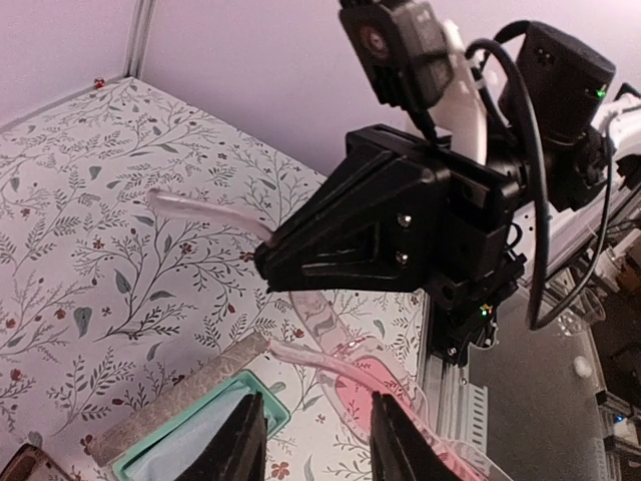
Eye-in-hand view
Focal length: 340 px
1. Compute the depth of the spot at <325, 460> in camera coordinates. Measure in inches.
11 inches from the camera.
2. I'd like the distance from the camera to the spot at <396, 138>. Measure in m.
It's roughly 0.17 meters from the lens.
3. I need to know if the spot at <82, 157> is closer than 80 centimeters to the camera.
yes
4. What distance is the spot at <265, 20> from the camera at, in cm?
The depth is 52 centimeters.
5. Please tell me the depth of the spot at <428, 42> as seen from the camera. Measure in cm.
Roughly 11 centimeters.
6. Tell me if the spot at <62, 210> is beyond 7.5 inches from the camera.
yes
